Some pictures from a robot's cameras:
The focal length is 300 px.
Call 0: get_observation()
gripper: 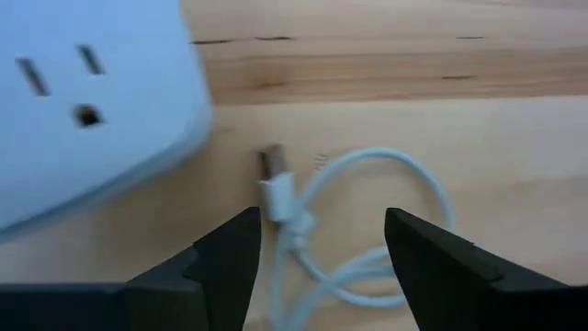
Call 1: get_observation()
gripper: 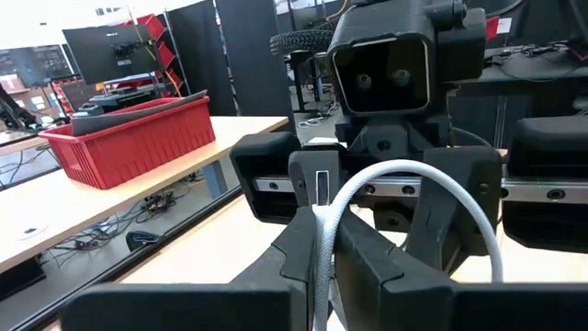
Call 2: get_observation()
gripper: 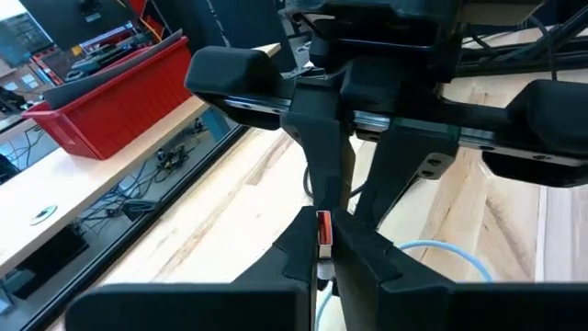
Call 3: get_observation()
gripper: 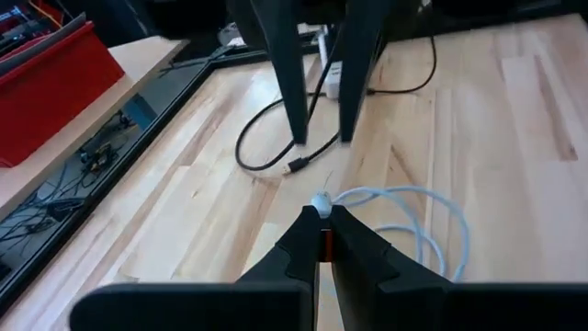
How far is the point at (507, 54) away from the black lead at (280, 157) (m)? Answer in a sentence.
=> The point at (507, 54) and the black lead at (280, 157) sit about 0.378 metres from each other.
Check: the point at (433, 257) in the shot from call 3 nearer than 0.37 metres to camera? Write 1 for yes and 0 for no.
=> 1
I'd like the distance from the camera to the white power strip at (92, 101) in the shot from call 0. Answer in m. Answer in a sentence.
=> The white power strip at (92, 101) in the shot from call 0 is at a depth of 0.070 metres.
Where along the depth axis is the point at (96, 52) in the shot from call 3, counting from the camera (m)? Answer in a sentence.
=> The distance from the camera to the point at (96, 52) in the shot from call 3 is 1.091 metres.
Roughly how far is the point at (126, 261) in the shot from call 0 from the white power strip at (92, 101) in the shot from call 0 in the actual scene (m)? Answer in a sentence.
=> As the crow flies, the point at (126, 261) in the shot from call 0 to the white power strip at (92, 101) in the shot from call 0 is 0.069 metres.
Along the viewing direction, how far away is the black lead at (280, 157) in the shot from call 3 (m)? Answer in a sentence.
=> The black lead at (280, 157) in the shot from call 3 lies at roughly 0.445 metres from the camera.
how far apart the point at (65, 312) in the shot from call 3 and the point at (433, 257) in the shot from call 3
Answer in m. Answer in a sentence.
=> The distance of the point at (65, 312) in the shot from call 3 from the point at (433, 257) in the shot from call 3 is about 0.442 metres.
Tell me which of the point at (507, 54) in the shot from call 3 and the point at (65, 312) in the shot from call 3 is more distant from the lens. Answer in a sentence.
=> In terms of distance to the camera, between the point at (507, 54) in the shot from call 3 and the point at (65, 312) in the shot from call 3 the larger belongs to the point at (507, 54) in the shot from call 3.
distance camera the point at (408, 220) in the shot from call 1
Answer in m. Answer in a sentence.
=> From the lens, the point at (408, 220) in the shot from call 1 is about 0.166 metres away.
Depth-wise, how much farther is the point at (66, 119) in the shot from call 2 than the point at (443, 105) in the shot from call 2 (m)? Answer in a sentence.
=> The extra depth of the point at (66, 119) in the shot from call 2 over the point at (443, 105) in the shot from call 2 is 0.792 metres.
